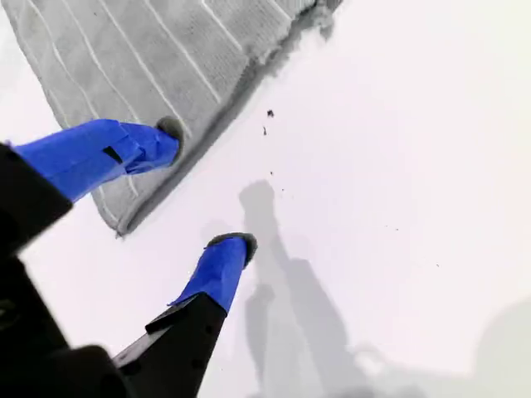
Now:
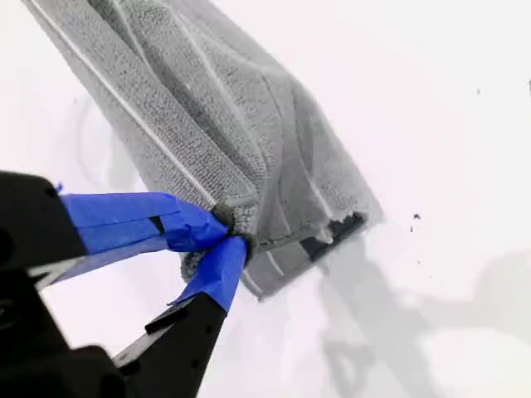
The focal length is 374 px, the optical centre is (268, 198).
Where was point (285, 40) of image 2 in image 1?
out of view
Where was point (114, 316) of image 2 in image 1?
out of view
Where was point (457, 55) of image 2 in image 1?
out of view
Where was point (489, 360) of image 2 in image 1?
[354, 284]
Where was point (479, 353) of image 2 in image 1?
[343, 276]
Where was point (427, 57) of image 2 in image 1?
out of view
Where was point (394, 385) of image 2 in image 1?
[251, 333]
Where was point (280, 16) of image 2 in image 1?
out of view
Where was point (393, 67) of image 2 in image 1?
out of view
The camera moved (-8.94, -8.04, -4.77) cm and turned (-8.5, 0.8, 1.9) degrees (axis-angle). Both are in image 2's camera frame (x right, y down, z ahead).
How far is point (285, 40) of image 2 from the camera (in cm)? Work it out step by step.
In image 1: out of view, so can't triangulate
Depth by eye: about 26.1 cm
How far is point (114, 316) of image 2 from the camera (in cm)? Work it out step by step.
In image 1: out of view, so can't triangulate
Depth by eye: about 34.8 cm
